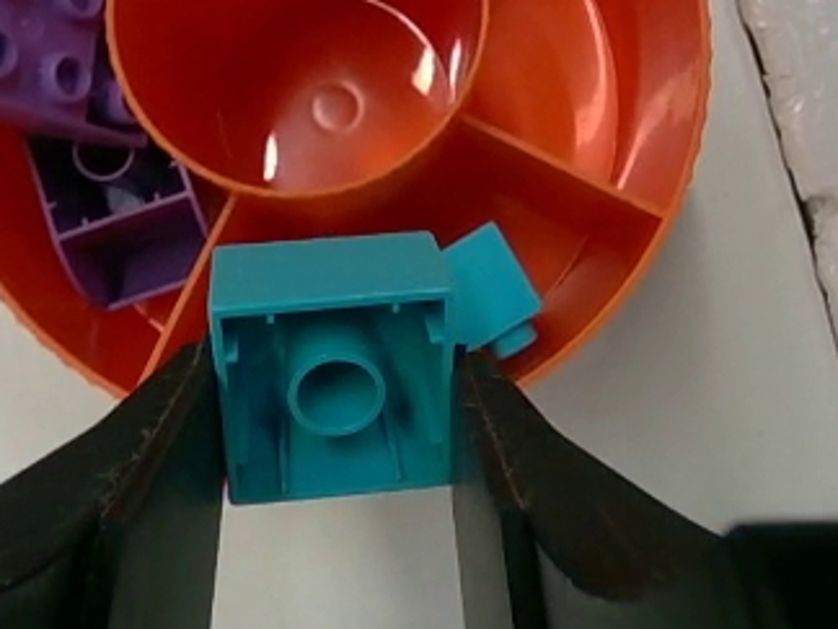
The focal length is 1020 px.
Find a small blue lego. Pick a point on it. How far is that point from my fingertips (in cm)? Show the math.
Where the fingertips would meet: pixel (341, 378), depth ≈ 14.9 cm
Small blue lego: pixel (500, 304), depth ≈ 18.8 cm
Forward = object depth - fingertip depth = 18.8 - 14.9 = 3.9 cm
Right of the fingertips ≈ 2.8 cm
Down from the fingertips ≈ -0.9 cm
Distance = sqrt(forward^2 + right^2 + down^2) = sqrt(3.9^2 + 2.8^2 + (-0.9)^2) = 4.9 cm
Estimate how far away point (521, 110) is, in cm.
23.4
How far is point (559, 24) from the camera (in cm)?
22.8
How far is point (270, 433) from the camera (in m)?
0.150
